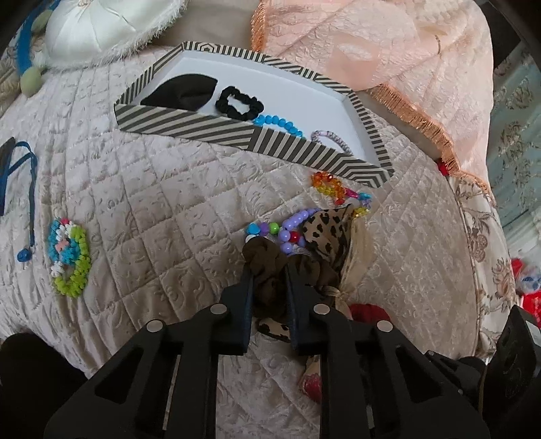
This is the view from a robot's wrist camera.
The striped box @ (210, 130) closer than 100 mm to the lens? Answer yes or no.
No.
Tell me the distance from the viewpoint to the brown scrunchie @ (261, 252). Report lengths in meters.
About 0.119 m.
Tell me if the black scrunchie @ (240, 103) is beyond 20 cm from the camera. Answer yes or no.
Yes.
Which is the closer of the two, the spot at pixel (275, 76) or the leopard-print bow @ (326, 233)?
The leopard-print bow @ (326, 233).
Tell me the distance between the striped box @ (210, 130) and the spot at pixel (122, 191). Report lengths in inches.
About 3.9 in.
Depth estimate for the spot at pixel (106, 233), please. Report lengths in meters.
About 0.122 m.
